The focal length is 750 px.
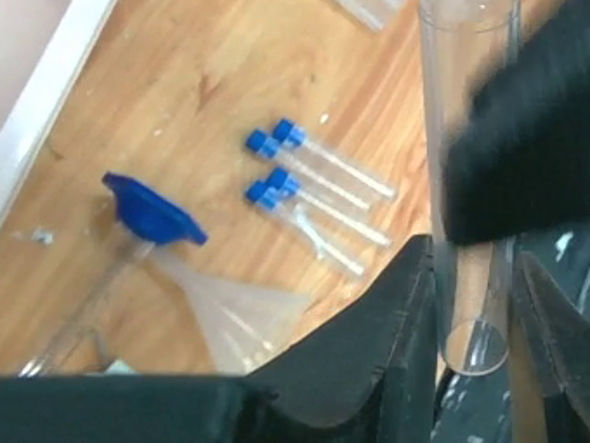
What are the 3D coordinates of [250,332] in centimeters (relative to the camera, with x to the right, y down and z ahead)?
(-2.0, 5.8, 41.5)

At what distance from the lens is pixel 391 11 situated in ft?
1.627

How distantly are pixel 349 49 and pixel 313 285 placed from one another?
15.4 centimetres

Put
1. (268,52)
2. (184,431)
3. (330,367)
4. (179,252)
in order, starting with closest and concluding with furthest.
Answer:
(184,431)
(330,367)
(179,252)
(268,52)

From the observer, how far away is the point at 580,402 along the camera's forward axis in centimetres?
6.9

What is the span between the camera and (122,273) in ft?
1.362

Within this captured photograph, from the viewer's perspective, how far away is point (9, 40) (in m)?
0.426

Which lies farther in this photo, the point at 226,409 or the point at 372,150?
the point at 372,150

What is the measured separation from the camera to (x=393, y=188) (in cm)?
46.5

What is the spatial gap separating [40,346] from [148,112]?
0.433 ft

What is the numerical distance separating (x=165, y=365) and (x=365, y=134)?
176mm

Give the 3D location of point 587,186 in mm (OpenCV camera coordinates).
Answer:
(24, -3, 58)

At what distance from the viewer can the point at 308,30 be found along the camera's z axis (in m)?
0.479

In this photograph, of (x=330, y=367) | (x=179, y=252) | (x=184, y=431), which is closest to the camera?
(x=184, y=431)

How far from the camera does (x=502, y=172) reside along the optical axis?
54 millimetres

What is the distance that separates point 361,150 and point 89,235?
0.160m

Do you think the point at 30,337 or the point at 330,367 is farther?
the point at 30,337

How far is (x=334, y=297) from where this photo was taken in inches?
17.40

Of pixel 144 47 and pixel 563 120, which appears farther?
pixel 144 47

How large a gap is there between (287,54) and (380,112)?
2.67 inches

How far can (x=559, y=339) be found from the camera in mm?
91

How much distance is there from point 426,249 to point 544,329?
43mm

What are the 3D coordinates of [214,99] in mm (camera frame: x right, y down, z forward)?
(-44, -71, 451)
